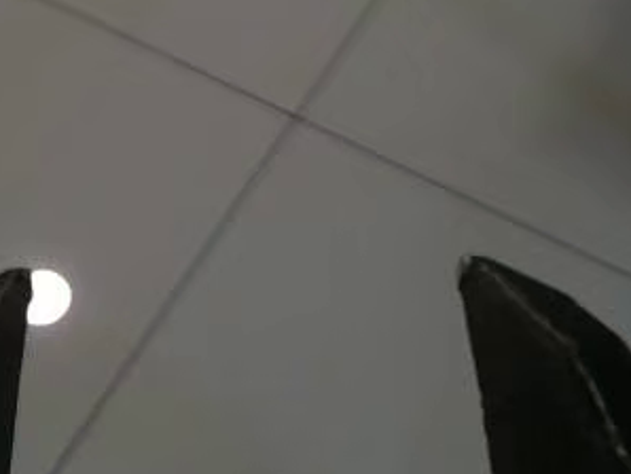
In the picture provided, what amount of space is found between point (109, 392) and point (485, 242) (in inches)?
15.38

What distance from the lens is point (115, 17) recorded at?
38.64 inches

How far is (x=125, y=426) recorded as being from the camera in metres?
0.79

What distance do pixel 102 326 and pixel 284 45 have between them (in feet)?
1.23

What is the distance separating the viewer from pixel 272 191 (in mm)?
894

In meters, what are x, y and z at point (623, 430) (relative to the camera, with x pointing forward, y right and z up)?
(0.082, 0.027, -0.017)

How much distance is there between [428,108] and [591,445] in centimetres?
86.8

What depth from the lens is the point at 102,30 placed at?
0.97 meters

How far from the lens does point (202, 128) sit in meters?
0.92

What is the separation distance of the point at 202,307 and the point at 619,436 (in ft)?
2.54

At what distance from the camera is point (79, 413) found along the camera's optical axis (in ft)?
2.60

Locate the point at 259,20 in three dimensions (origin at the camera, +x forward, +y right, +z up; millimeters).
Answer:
(980, -65, 248)

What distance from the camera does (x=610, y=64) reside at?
0.96 meters

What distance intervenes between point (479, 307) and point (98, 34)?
93.2 cm

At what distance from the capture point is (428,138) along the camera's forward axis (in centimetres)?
92.0

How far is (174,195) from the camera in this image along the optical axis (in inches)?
35.02

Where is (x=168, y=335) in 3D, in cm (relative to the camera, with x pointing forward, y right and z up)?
(82.7, -14.3, -9.5)

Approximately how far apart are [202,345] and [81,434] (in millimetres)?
139
